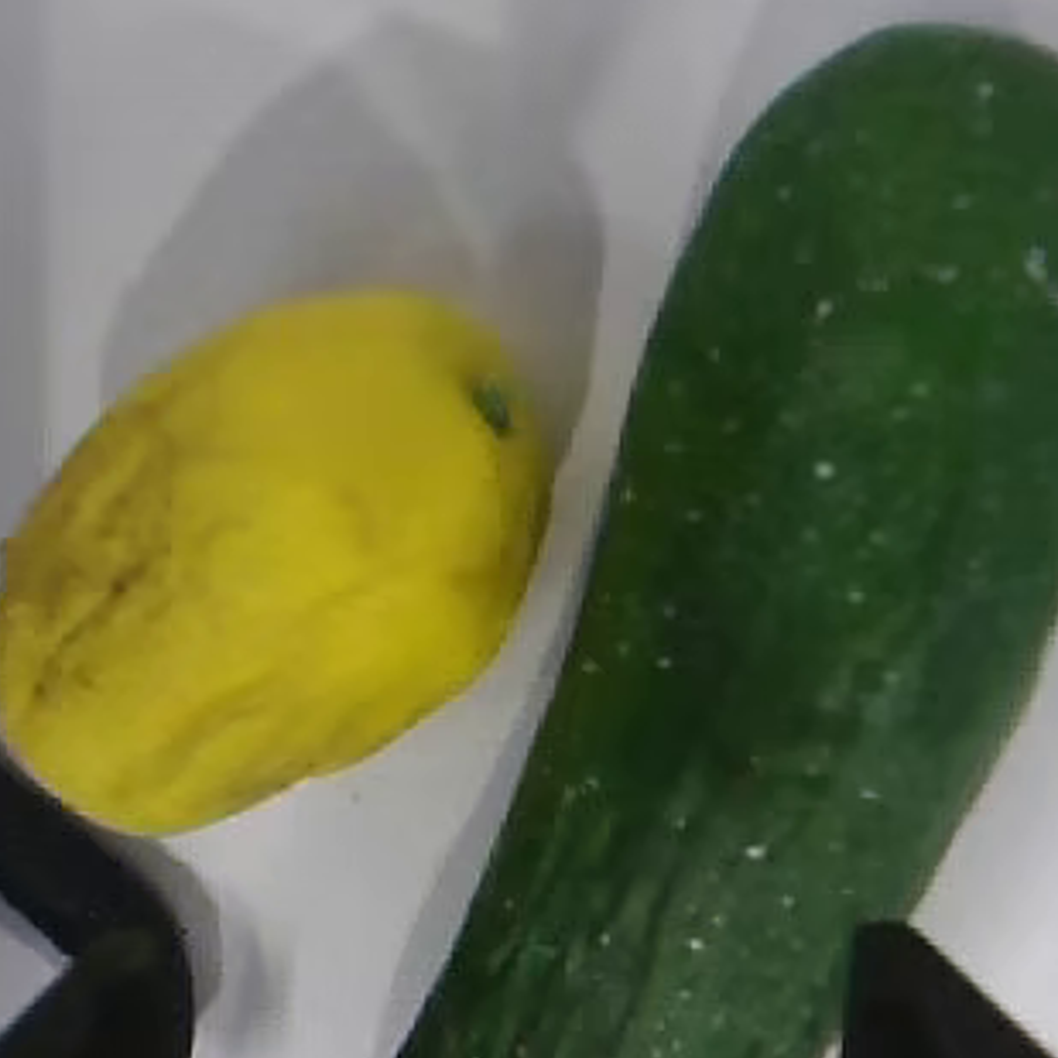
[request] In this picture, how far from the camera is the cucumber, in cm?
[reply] 16.3 cm.
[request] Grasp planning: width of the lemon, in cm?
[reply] It's about 5.3 cm across.
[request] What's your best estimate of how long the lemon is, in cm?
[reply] Approximately 8.1 cm.
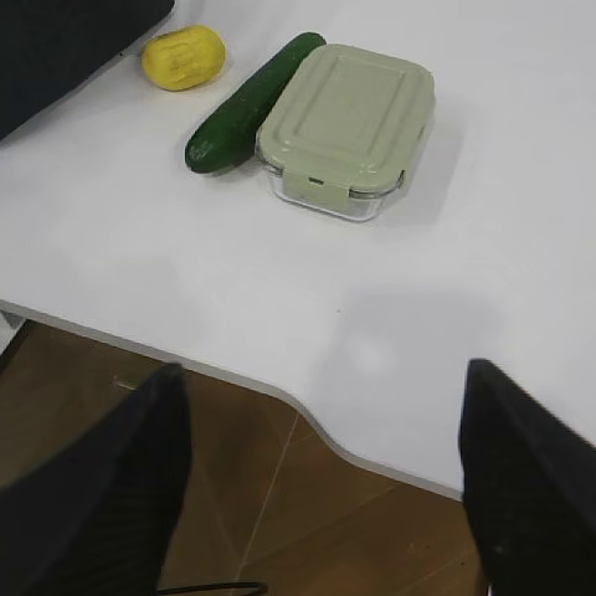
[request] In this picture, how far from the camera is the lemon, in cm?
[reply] 49.1 cm.
